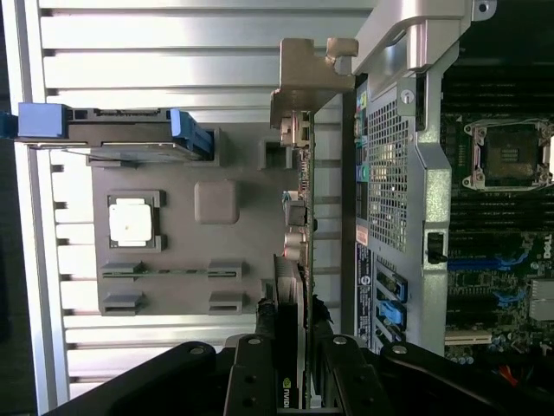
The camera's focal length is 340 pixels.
**Please tell me whether the spot at (286,67) or the spot at (493,251) is farther from the camera. Tell me briefly.**
The more distant is the spot at (493,251).

**How much is the distance from the spot at (221,185) to the spot at (493,251)? Tell me briefly.**
Somewhere around 313 mm.

**At what distance from the camera does the spot at (221,185) appear? Tell me briefly.**
Estimated at 226 mm.

**Which of the two, the spot at (396,273) or the spot at (321,16), is further from the camera? Tell me briefly.**
Probably the spot at (321,16).

**Please identify which of the spot at (26,349) and the spot at (52,207) is nearest the camera. Tell me briefly.**
The spot at (52,207) is nearer the lens.

**Find the real distance, not the image one, between the spot at (26,349) and the spot at (52,207). Tell me briefly.**
I get 1357 mm.

**Distance of the spot at (396,273) relative to the spot at (321,16)? Tell me briefly.**
approx 276 mm

